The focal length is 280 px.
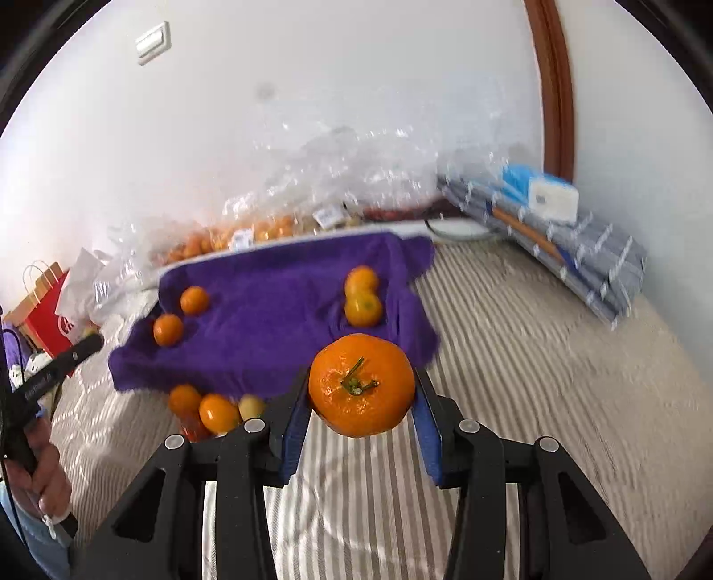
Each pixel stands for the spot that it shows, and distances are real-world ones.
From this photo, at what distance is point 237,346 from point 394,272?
0.180 metres

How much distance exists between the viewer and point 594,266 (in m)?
0.207

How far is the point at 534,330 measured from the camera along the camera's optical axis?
227mm

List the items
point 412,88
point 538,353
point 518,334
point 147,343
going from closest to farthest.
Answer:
point 538,353 → point 518,334 → point 147,343 → point 412,88

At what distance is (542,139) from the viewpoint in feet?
1.400

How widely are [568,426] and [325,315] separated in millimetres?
246

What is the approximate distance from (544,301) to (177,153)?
26.72 inches

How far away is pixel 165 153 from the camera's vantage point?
405 millimetres

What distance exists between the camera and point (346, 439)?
180 mm

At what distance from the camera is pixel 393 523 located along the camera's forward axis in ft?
0.419

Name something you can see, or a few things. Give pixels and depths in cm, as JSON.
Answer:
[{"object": "large orange mandarin", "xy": [360, 385], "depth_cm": 9.5}, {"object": "striped quilt", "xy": [535, 357], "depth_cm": 20.3}, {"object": "towel", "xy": [276, 312], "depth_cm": 29.9}, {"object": "blue box", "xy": [552, 198], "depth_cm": 30.0}]

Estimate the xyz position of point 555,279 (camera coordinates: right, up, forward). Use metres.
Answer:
(0.240, 0.030, 0.280)

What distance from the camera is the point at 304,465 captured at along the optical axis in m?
0.166

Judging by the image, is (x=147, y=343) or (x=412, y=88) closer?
(x=147, y=343)

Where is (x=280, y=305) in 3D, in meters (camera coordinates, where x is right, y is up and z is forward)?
(-0.092, -0.003, 0.305)

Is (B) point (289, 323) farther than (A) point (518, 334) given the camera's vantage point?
Yes

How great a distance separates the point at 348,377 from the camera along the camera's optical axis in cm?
9.5

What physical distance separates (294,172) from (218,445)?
48.4 centimetres
